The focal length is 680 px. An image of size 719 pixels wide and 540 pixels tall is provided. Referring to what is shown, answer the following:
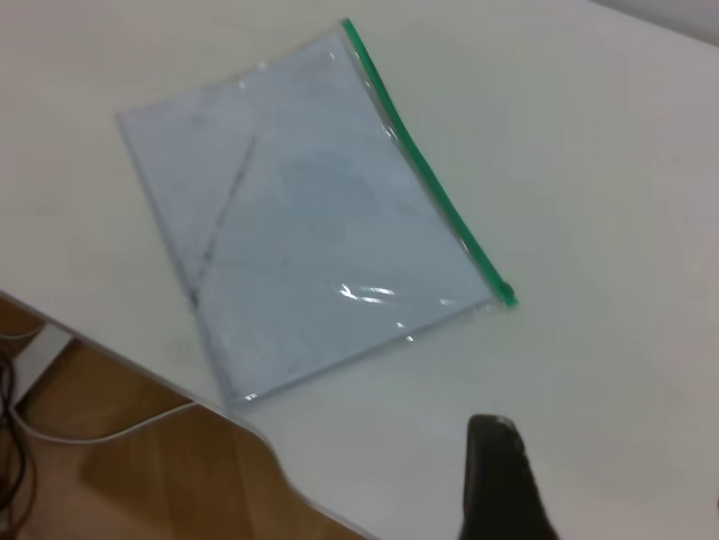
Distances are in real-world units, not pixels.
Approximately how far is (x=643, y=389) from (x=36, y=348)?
122.5cm

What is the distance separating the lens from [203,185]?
592mm

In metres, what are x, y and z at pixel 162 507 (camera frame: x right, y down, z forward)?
(-0.350, 0.425, 1.261)

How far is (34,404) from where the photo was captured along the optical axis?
1360 millimetres

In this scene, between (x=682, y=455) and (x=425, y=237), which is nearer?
(x=682, y=455)

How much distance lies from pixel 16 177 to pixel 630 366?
1.724 ft

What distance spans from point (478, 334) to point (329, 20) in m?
0.370

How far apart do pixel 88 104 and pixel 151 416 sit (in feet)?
2.774

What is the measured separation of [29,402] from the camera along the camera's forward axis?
1361 millimetres

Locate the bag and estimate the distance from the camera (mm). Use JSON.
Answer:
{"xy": [305, 215], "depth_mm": 577}

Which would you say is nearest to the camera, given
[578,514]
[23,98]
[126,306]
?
[578,514]

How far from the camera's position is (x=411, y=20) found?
0.700 m

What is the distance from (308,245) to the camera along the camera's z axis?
56.2 centimetres

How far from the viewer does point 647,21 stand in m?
0.705

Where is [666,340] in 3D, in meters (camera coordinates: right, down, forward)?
(0.239, 0.049, 0.525)

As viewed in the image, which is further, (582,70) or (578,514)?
(582,70)

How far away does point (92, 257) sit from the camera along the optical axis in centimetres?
55.5

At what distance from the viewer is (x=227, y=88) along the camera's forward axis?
648 mm
